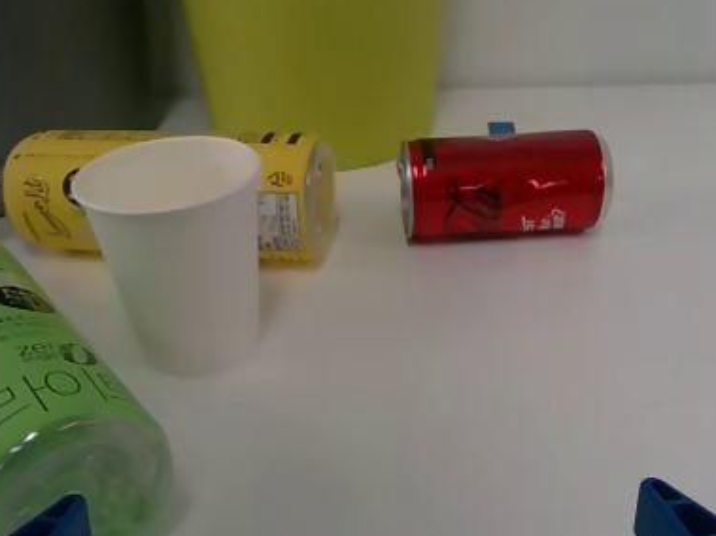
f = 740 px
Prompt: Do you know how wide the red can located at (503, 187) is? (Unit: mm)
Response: about 55 mm

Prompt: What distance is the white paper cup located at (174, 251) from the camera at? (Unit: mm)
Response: about 267 mm

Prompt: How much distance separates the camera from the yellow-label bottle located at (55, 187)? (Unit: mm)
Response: about 368 mm

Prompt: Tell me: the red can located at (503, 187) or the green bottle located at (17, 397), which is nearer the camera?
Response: the green bottle

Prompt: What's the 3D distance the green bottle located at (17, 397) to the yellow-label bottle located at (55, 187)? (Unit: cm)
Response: about 19.4 cm

